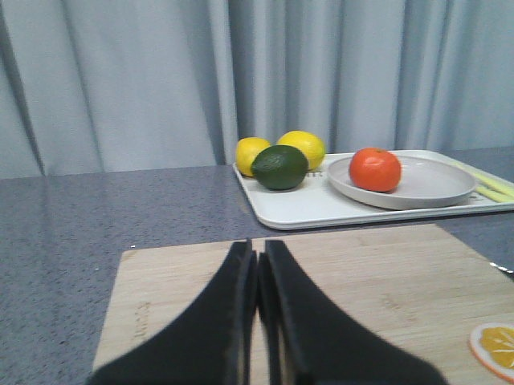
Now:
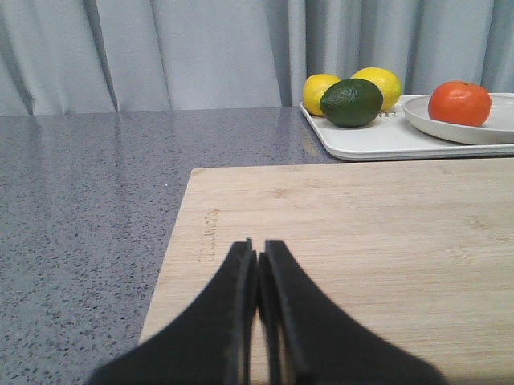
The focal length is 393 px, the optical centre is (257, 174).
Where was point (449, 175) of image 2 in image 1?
[367, 247]
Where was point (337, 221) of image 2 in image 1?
hidden
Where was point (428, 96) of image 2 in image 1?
[349, 158]
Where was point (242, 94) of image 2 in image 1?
[176, 154]
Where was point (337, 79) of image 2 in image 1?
[266, 142]
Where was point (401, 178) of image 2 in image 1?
[326, 252]
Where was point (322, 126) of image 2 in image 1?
[254, 189]
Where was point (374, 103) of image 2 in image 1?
[300, 167]
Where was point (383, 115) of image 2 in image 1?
[311, 174]
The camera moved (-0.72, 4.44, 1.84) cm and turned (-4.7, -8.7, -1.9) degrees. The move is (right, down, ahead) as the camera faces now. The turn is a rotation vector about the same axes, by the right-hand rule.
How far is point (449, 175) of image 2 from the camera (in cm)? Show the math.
Match in image 1: (367, 247)
Lens distortion: small
Corrected for the turn = (367, 247) rotated by (4.7, 8.7, 1.9) degrees = (431, 222)
Parallax in y = 222 - 175 = 47 px
Pixels from centre = 222 - 174 = 48 px
Depth = (focal length × move down - pixels from centre × move ahead) / parallax = (393 × 4.44 - 48 × 1.84) / 47 = (1744.92 - 88.32) / 47 = 1656.6 / 47 = 35.2 cm
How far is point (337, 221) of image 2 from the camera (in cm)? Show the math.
Match in image 1: hidden, so can't triangulate
Estimated depth ≈ 28.2 cm
